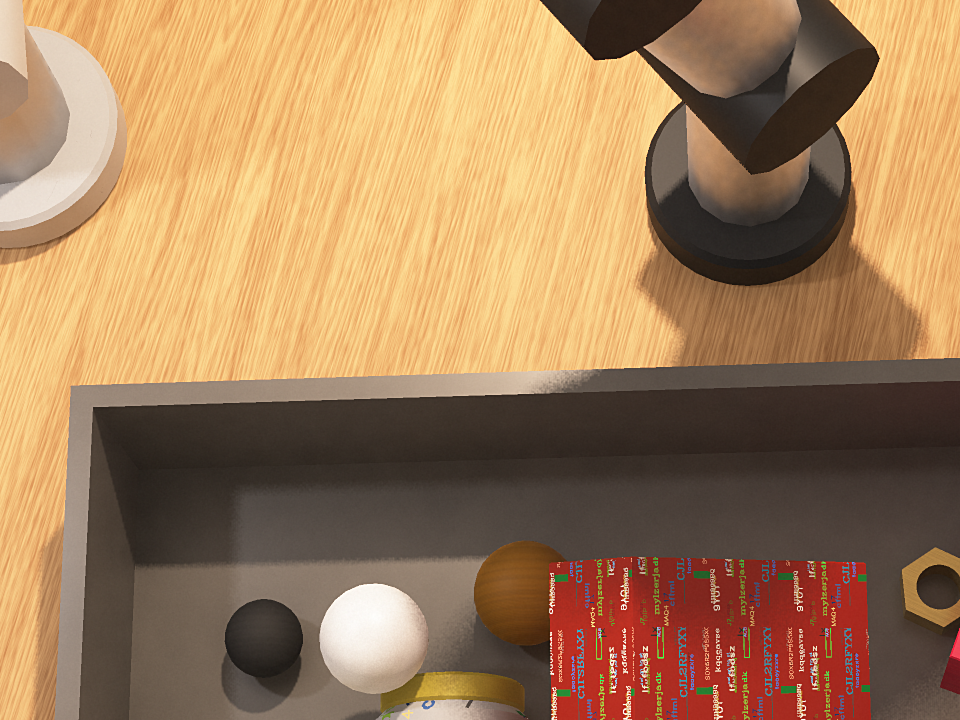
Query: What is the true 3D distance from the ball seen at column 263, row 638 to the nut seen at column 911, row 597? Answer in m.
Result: 0.35 meters
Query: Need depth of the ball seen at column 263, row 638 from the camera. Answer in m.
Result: 1.45 meters
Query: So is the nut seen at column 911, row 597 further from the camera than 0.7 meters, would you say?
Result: yes
